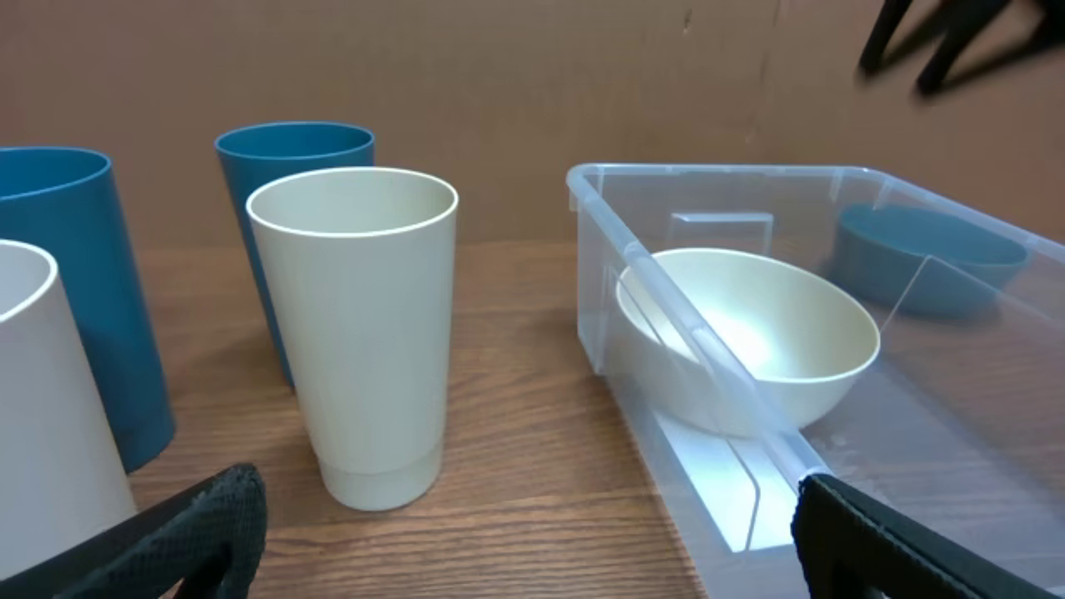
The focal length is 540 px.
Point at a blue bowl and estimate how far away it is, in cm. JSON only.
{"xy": [889, 235], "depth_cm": 43.4}
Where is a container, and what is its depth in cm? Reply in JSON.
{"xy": [941, 438], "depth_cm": 36.5}
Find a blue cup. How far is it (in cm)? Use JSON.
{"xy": [60, 210], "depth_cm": 23.2}
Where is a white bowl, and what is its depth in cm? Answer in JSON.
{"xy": [796, 330], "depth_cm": 40.1}
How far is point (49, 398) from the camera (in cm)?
16.1
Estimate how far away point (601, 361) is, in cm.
39.8
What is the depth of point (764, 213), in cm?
45.4
